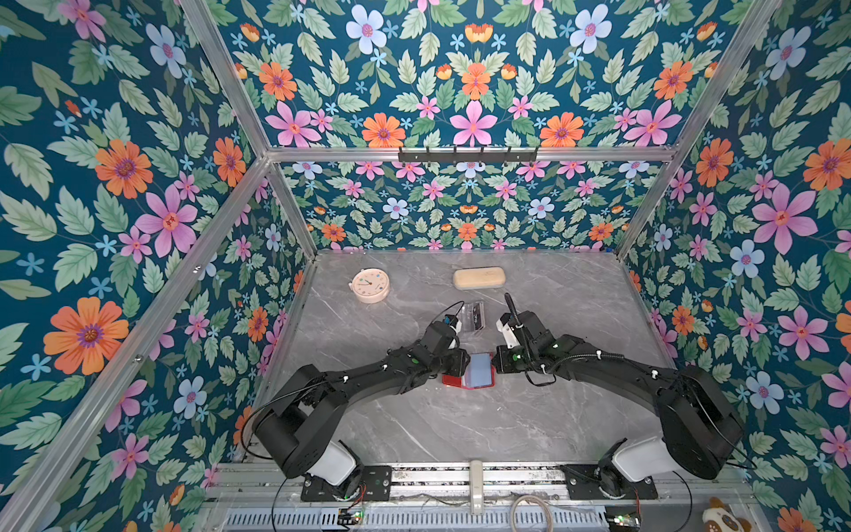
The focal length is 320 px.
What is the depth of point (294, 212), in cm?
110.3
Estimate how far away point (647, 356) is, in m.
0.97
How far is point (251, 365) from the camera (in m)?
0.93
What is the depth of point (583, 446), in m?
0.81
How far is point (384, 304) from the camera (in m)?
1.09
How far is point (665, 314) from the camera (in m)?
1.03
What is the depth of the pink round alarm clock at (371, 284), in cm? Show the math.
Actual span ≈ 13.3 cm
Endpoints: (357, 298), (385, 270)
Span in the image = √((385 - 357)² + (298 - 270)²) = 40 px
Depth = focal length · actual span / span in the image = 320 · 13.3 / 40 = 106.4 cm
